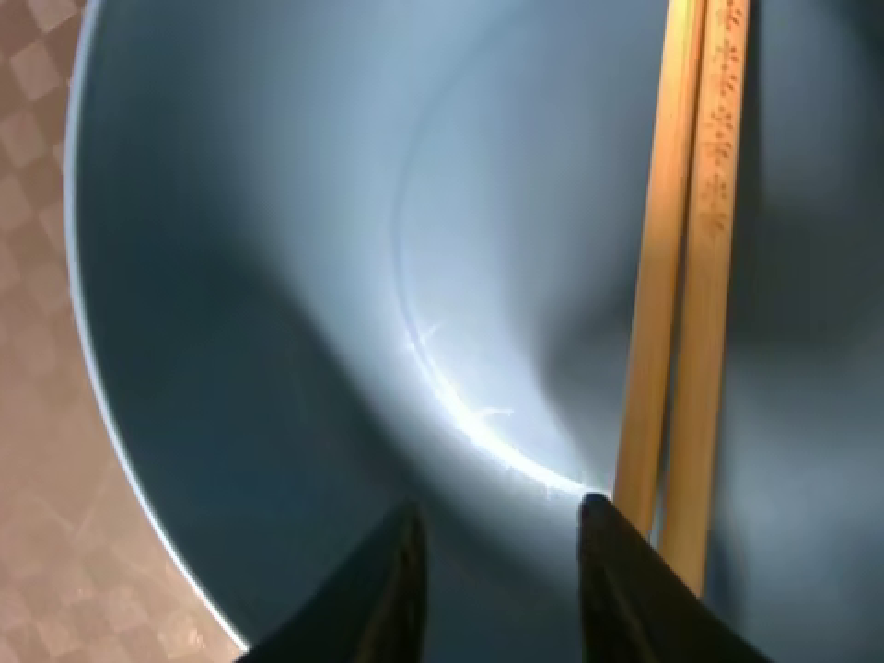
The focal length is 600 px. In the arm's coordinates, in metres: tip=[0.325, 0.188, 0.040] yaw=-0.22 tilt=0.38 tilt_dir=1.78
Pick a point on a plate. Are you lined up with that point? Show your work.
Plate: pixel (365, 240)
Where the gripper would land: (520, 461)
Offset right in the image ≈ -0.035 m
Offset up in the image ≈ 0.051 m
Image right, in the arm's axes = (cos(yaw), sin(yaw)) = (cos(-0.22), sin(-0.22)) = (0.976, -0.218)
Image up, in the arm's axes = (-sin(yaw), cos(yaw)) = (0.218, 0.976)
Move = offset right × image right + offset up × image up = -0.035 × (0.976, -0.218) + 0.051 × (0.218, 0.976) = (-0.023, 0.057) m
Goal = tip + move = (0.325, 0.188) + (-0.023, 0.057) = (0.302, 0.245) m
Length of the move = √((-0.023)² + 0.057²) = 0.061 m
Lined up (within 0.02 m)? 0.061 ≥ 0.02, so no
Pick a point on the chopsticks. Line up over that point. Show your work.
Chopsticks: pixel (687, 277)
Where the gripper would land: (520, 461)
Offset right in the image ≈ 0.034 m
Offset up in the image ≈ 0.042 m
Image right, in the arm's axes = (cos(yaw), sin(yaw)) = (cos(-0.22), sin(-0.22)) = (0.976, -0.218)
Image up, in the arm's axes = (-sin(yaw), cos(yaw)) = (0.218, 0.976)
Move = offset right × image right + offset up × image up = 0.034 × (0.976, -0.218) + 0.042 × (0.218, 0.976) = (0.042, 0.034) m
Goal = tip + move = (0.325, 0.188) + (0.042, 0.034) = (0.367, 0.222) m
Length of the move = √(0.042² + 0.034²) = 0.054 m
Lined up before the move (within 0.02 m)? 0.054 ≥ 0.02, so no
